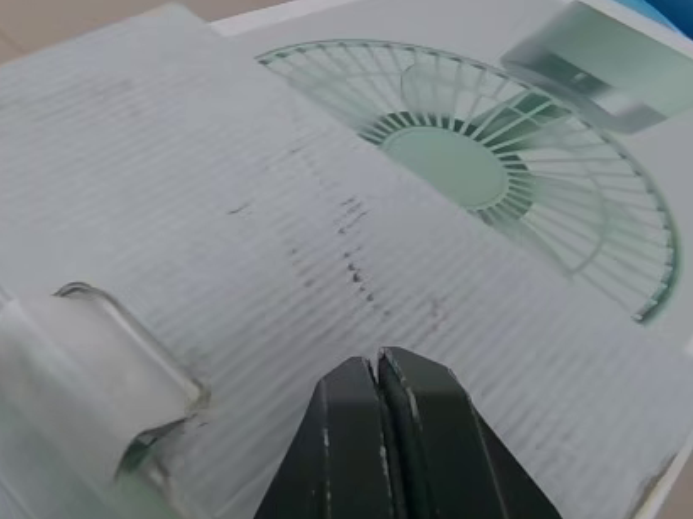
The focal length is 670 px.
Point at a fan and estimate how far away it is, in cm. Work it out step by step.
Location: (509, 152)
Edges: (335, 40), (677, 261)
Size in the image = sqrt((677 - 335)**2 + (261 - 40)**2) = 407 px
Real size ~ 10.7 cm
Depth = focal length * real size / size in the image = 670 * 10.7 / 407 = 17.6 cm
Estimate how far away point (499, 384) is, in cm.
11.2
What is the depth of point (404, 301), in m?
0.121
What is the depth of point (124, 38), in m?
0.156
